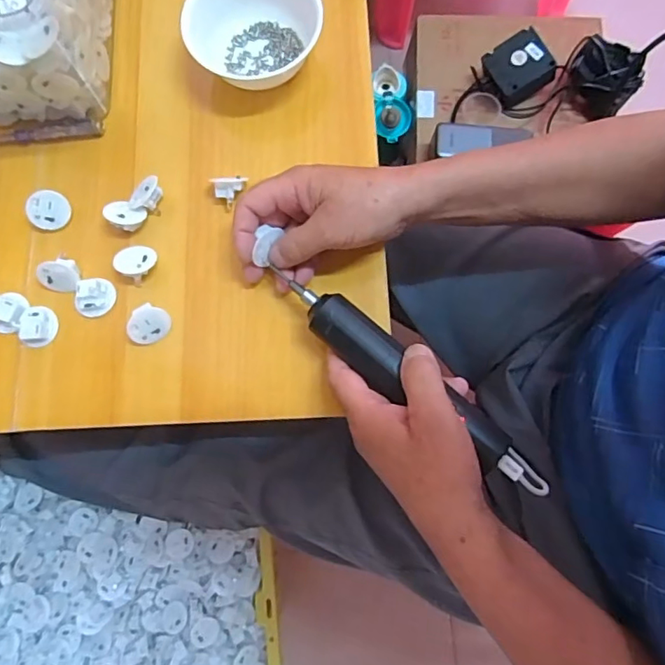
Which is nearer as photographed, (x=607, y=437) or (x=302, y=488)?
(x=607, y=437)

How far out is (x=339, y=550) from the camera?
1.667ft

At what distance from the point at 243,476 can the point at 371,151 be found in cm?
31.8

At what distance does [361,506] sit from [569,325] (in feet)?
0.807

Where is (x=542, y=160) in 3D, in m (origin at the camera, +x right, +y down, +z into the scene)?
(0.151, -0.124, 0.373)

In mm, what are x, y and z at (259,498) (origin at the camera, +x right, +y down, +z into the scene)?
(-65, 148, 492)

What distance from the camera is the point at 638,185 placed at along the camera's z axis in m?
0.380

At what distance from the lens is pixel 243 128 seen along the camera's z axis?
18.36 inches

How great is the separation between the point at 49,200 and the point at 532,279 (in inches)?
17.14

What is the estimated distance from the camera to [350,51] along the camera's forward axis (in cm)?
46.5

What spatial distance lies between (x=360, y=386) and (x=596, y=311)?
25.4cm

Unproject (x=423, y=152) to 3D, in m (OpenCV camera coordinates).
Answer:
(0.131, -0.260, 0.751)

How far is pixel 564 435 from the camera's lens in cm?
44.8

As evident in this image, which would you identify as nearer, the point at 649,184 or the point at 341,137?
the point at 649,184

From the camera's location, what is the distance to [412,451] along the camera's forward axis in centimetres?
32.6

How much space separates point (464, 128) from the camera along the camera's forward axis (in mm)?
677

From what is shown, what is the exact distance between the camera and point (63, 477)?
0.607 meters

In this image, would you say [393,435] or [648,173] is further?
[648,173]

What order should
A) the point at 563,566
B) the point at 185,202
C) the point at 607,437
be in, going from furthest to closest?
the point at 185,202 > the point at 563,566 > the point at 607,437

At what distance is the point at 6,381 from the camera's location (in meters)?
0.428

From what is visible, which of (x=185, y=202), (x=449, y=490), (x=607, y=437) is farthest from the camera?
(x=185, y=202)

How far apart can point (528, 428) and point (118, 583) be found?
491mm

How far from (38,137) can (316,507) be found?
410 millimetres
